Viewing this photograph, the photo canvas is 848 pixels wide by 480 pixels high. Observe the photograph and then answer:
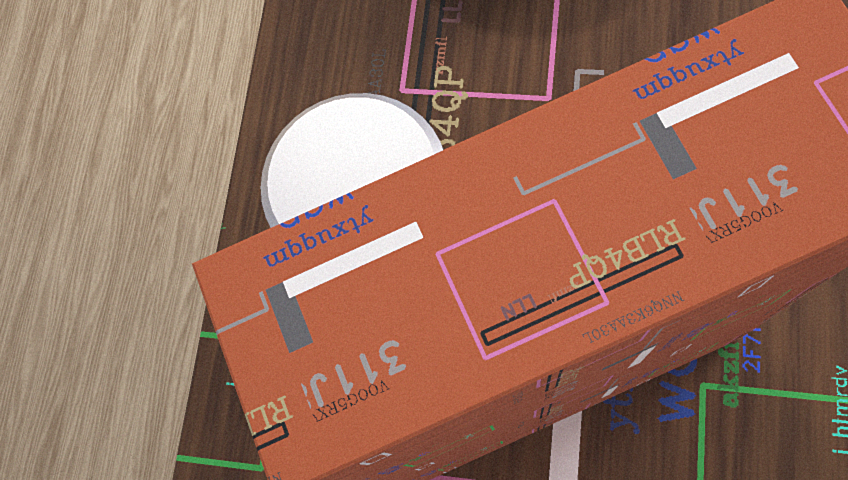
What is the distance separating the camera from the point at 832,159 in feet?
0.623

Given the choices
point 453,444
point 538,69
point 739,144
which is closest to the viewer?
point 739,144

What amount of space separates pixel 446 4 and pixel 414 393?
0.318 meters

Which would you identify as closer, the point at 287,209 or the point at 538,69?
the point at 287,209

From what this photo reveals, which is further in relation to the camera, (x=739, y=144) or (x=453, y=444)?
(x=453, y=444)

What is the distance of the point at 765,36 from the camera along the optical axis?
20.0 cm

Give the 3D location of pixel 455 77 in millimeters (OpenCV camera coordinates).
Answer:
(17, -88, 444)

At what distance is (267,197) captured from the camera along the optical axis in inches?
12.52

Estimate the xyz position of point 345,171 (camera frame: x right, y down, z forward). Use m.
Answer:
(-0.030, -0.026, 0.316)

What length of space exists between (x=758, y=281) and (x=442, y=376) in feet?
0.247

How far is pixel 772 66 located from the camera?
19.8cm

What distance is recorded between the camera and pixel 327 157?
12.56 inches

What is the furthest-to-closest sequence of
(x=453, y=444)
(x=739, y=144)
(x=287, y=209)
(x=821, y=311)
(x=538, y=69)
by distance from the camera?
1. (x=538, y=69)
2. (x=821, y=311)
3. (x=287, y=209)
4. (x=453, y=444)
5. (x=739, y=144)

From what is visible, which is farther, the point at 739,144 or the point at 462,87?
the point at 462,87

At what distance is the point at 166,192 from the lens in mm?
1143

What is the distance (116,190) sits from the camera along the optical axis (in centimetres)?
115.3

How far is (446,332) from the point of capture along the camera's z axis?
0.189 m

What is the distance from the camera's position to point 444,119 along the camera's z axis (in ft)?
1.437

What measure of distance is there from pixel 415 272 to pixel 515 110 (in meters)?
0.257

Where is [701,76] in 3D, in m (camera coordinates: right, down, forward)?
(0.067, -0.040, 0.199)

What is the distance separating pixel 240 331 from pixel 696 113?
121 millimetres

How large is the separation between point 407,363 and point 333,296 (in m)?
0.024

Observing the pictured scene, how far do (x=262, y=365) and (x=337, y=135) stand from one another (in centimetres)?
14.7
